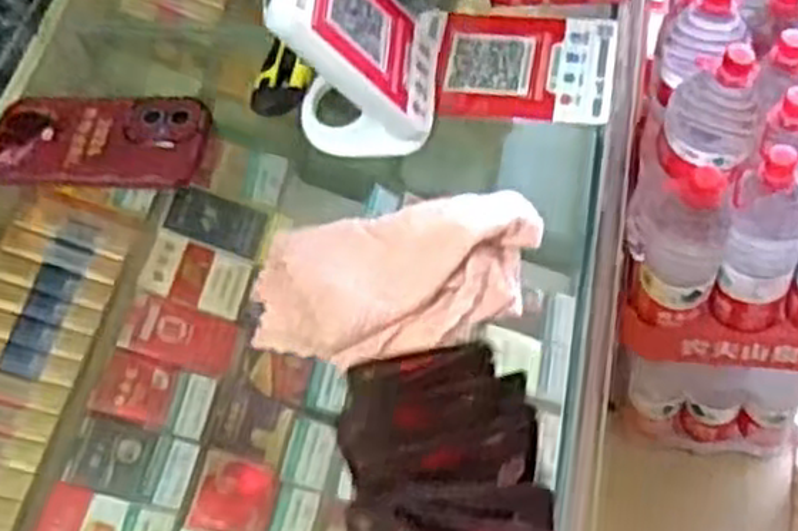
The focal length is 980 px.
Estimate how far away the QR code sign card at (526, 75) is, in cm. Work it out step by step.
Edges: (439, 63), (614, 73)
Real span ~ 14.0 cm
Span in the image = sqrt((614 - 439)**2 + (73 - 63)**2) = 175 px
Distance = focal length * real span / span in the image = 980 * 14.0 / 175 = 78.4 cm
